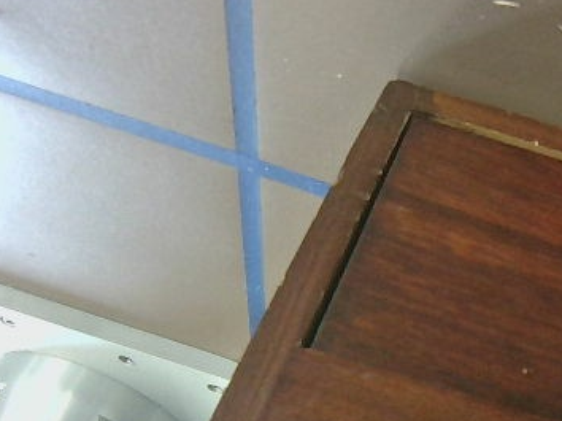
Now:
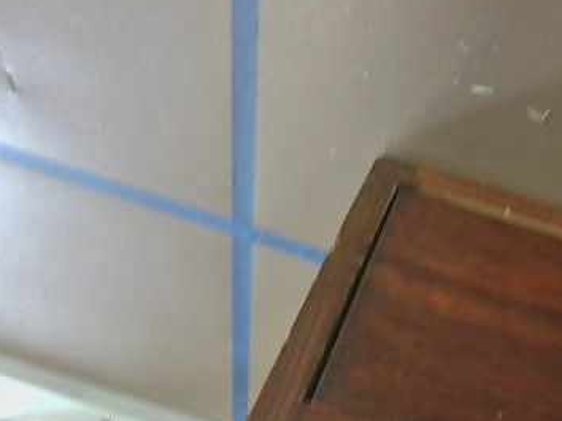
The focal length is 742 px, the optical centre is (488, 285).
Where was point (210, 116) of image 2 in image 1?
[203, 35]
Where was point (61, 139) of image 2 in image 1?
[46, 63]
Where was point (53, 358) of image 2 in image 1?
[67, 294]
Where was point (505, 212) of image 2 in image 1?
[534, 143]
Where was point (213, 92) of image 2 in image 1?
[204, 8]
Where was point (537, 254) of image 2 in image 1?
out of view
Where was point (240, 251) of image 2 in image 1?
[247, 186]
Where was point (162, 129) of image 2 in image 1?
[153, 51]
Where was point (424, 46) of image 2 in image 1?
out of view
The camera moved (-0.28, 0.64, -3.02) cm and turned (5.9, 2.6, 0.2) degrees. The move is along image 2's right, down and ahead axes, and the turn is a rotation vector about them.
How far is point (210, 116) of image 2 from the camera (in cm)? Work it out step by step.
Same point in image 1: (203, 35)
Lens distortion: small
Corrected for the turn = (203, 35) rotated by (-5.9, -2.6, -0.2) degrees = (172, 115)
Parallax in x = 172 - 210 = -38 px
Pixels from centre = 172 - 488 = -316 px
Depth = (focal length · move right - pixels from centre · move ahead) / parallax = (742 · (-0.28) - (-316) · (-3.02)) / (-38) = (-207.76 - 954.32) / (-38) = -1162.08 / (-38) = 30.6 cm
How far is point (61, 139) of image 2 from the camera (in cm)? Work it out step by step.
Same point in image 1: (46, 63)
Lens distortion: small
Corrected for the turn = (46, 63) rotated by (-5.9, -2.6, -0.2) degrees = (10, 141)
Parallax in x = 10 - 61 = -51 px
Pixels from centre = 10 - 488 = -478 px
Depth = (focal length · move right - pixels from centre · move ahead) / parallax = (742 · (-0.28) - (-478) · (-3.02)) / (-51) = (-207.76 - 1443.56) / (-51) = -1651.32 / (-51) = 32.4 cm
